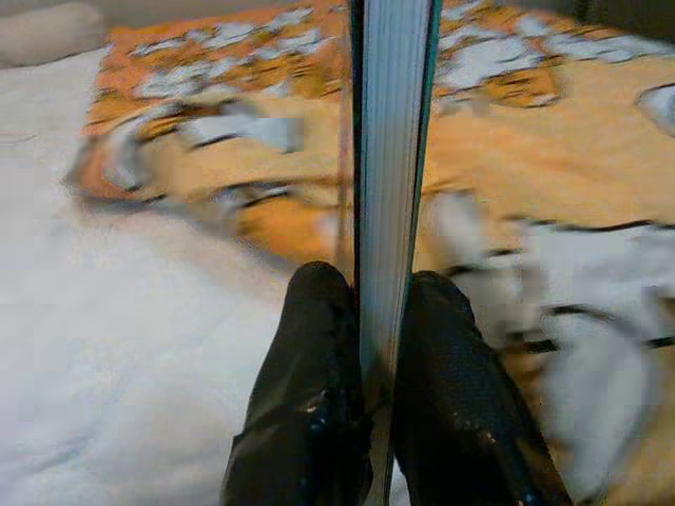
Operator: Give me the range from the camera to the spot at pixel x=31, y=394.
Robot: Approx. 0.34 meters.
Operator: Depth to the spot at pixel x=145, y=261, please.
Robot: Approx. 0.43 meters.
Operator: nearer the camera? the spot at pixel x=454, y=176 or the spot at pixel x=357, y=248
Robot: The spot at pixel x=357, y=248.
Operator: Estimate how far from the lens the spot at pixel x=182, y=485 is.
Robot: Approx. 0.32 meters.
